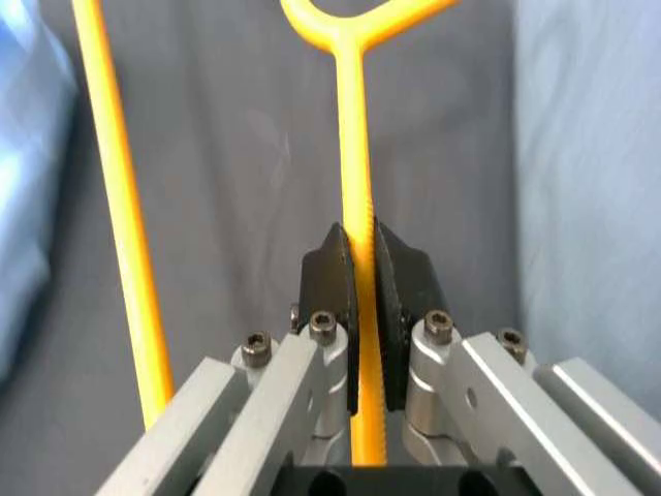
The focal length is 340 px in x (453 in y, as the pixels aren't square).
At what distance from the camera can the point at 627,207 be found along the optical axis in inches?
5.85

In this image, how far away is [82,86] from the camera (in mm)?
250

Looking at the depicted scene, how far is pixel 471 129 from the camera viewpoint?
27.6 cm

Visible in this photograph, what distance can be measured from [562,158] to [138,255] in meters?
0.224

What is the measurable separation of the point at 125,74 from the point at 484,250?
29.2 centimetres

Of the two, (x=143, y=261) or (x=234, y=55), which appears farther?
(x=234, y=55)

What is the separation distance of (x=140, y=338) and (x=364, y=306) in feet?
0.264

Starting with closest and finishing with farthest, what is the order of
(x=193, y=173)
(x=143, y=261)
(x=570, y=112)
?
(x=143, y=261)
(x=570, y=112)
(x=193, y=173)

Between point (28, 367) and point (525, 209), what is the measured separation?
32.8cm

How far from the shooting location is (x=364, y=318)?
126 millimetres

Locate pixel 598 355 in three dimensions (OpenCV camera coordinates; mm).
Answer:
(122, 35, 150)

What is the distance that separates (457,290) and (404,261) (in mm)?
132

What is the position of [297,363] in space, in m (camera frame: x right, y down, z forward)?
(-0.007, 0.019, 0.077)

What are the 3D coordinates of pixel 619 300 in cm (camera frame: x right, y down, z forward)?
(12.7, 1.6, 14.5)

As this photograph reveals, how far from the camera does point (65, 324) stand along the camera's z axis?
21.5cm

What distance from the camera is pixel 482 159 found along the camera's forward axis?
26.7 centimetres

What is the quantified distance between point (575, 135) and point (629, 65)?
0.033 meters

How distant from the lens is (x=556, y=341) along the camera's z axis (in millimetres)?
177

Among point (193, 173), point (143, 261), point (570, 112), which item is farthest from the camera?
point (193, 173)

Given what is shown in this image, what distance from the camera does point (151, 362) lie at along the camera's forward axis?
0.117 metres

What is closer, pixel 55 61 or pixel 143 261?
pixel 143 261

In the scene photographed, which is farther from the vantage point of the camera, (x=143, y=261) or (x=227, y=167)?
(x=227, y=167)

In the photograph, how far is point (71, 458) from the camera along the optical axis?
198 mm
